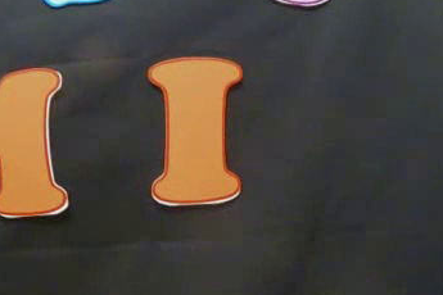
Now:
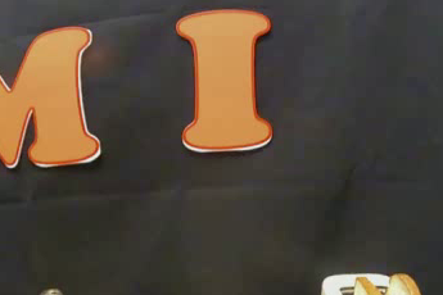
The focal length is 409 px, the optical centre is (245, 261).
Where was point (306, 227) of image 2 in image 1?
[274, 279]
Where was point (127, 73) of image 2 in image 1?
[97, 121]
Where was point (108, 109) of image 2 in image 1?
[76, 159]
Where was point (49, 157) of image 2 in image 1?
[14, 207]
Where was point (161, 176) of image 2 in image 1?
[129, 229]
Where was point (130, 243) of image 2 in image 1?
out of view
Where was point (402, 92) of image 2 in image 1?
[367, 143]
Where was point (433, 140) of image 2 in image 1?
[395, 188]
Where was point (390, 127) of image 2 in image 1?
[355, 177]
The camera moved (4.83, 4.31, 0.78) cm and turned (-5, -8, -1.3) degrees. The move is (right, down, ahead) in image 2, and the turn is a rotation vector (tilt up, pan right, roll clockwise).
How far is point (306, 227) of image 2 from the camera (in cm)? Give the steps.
Match in image 1: (274, 279)
Lens distortion: too large to triangulate
Depth by eye: about 77.4 cm
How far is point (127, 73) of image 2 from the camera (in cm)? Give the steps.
Match in image 1: (97, 121)
Lens distortion: too large to triangulate
Depth by eye: about 64.2 cm
